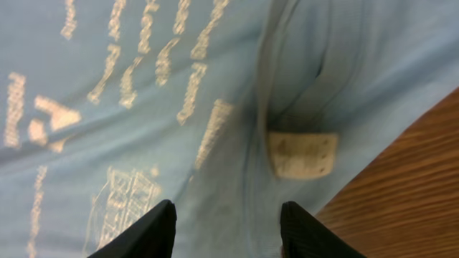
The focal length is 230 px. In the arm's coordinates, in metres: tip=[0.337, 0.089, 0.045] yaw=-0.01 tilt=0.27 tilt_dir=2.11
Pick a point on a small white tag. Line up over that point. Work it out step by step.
Small white tag: at (302, 151)
Where the gripper would land: (240, 166)
Gap right in the picture ≈ 0.037 m
Gap up in the picture ≈ 0.012 m
Picture right, in the arm's axes = (cos(yaw), sin(yaw)) = (cos(-0.01), sin(-0.01)) = (1.000, -0.010)
Picture up, in the arm's axes = (-sin(yaw), cos(yaw)) = (0.010, 1.000)
Move = gap right * picture right + gap up * picture up = 0.037 * (1.000, -0.010) + 0.012 * (0.010, 1.000) = (0.037, 0.012) m
New position = tip + move = (0.337, 0.089) + (0.037, 0.012) = (0.374, 0.101) m
Length of the move = sqrt(0.037^2 + 0.012^2) = 0.039 m
Lined up already (within 0.02 m)? 0.039 >= 0.02, so no
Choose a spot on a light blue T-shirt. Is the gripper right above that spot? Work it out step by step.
Light blue T-shirt: at (152, 84)
Where the gripper would land: (240, 166)
Gap right in the picture ≈ -0.057 m
Gap up in the picture ≈ 0.050 m
Picture right, in the arm's axes = (cos(yaw), sin(yaw)) = (cos(-0.01), sin(-0.01)) = (1.000, -0.010)
Picture up, in the arm's axes = (-sin(yaw), cos(yaw)) = (0.010, 1.000)
Move = gap right * picture right + gap up * picture up = -0.057 * (1.000, -0.010) + 0.050 * (0.010, 1.000) = (-0.057, 0.051) m
New position = tip + move = (0.337, 0.089) + (-0.057, 0.051) = (0.280, 0.140) m
Length of the move = sqrt((-0.057)^2 + 0.051^2) = 0.076 m
Lined up (within 0.02 m)? 0.076 >= 0.02, so no
